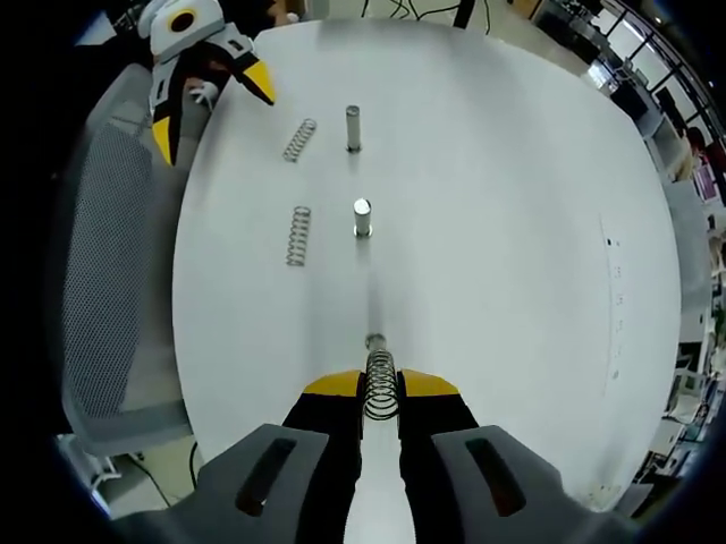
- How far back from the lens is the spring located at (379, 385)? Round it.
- The camera is 11 cm from the spring located at (379, 385).
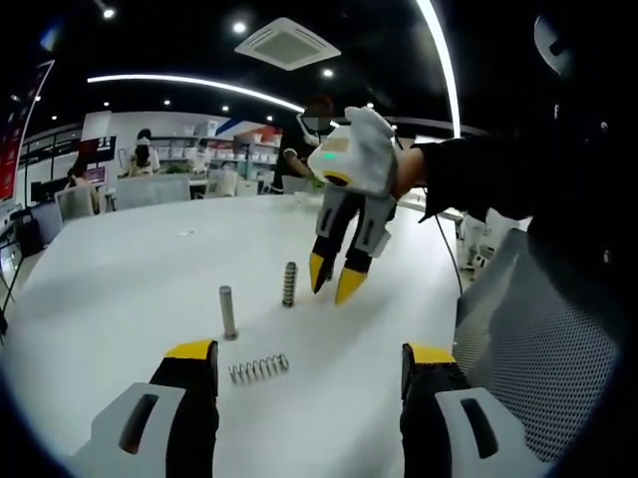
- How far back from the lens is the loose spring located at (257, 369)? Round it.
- The camera is 16 cm from the loose spring located at (257, 369).
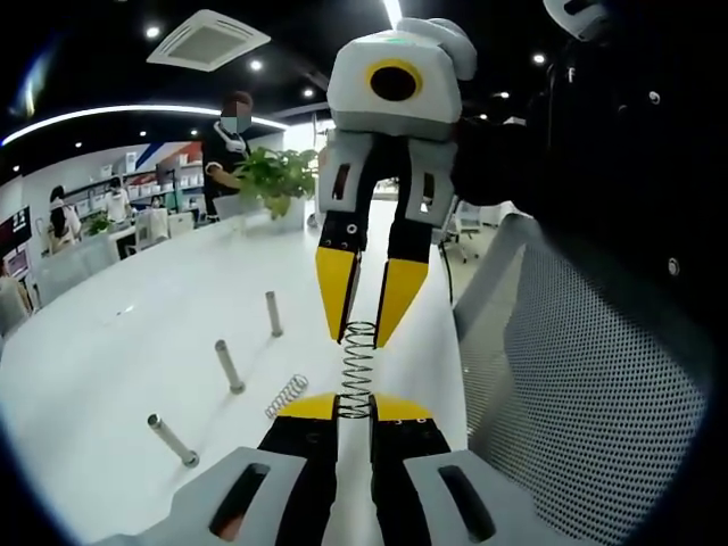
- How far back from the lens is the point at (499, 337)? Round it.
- The camera is 23 cm from the point at (499, 337).
